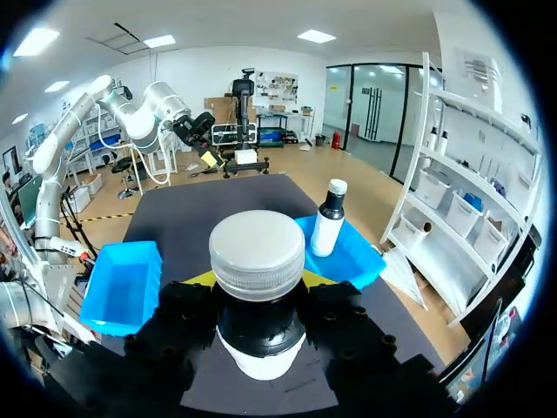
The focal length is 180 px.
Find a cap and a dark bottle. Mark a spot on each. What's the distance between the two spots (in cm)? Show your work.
Cap: pixel (258, 251), depth ≈ 7.5 cm
Dark bottle: pixel (327, 218), depth ≈ 39.1 cm
Gap across the image ≈ 13.6 cm
Depth gap = 39.1 − 7.5 = 31.6 cm
Distance = √(gap across the image² + depth gap²) = √(13.6² + 31.6²) = 34.4 cm
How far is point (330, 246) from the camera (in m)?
0.43
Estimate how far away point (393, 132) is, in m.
2.78
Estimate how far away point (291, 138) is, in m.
4.41
